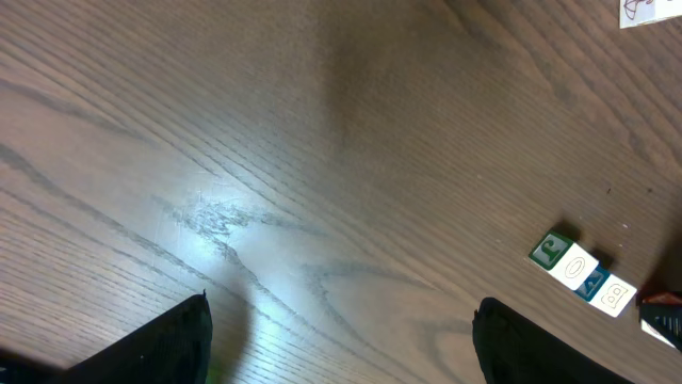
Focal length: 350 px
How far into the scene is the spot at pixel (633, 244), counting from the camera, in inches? Maybe 11.9 inches.
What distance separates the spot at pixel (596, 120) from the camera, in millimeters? The spot at pixel (596, 120) sits about 274 millimeters away.
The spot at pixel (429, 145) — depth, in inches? About 10.4 inches.
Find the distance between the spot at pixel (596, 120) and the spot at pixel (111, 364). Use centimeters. About 33.6 centimeters.
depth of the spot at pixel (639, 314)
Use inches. Maybe 12.5 inches.
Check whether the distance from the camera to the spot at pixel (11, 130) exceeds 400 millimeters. Nope
